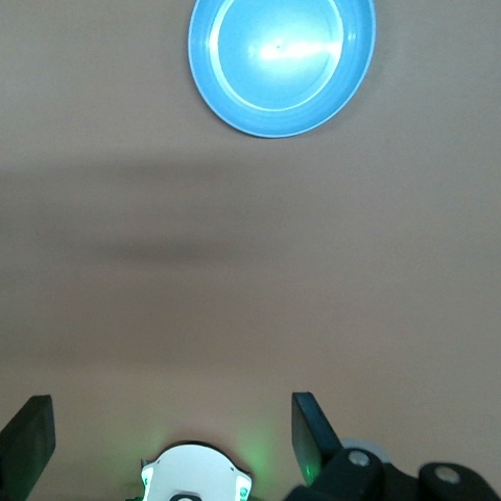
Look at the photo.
As viewed from the wrist camera, by how much is the blue plate @ (278, 65) above or below the gripper's line in cm? No need to be exact. Say it as you would aloud. Answer: Up twenty-four centimetres
How much more forward travel do the fingers need to be level with the blue plate @ (278, 65) in cm? No need to be exact. Say it as you would aloud. Answer: Thirty-two centimetres
Relative to where the hand is now, is the blue plate @ (278, 65) left or right? Answer: Right
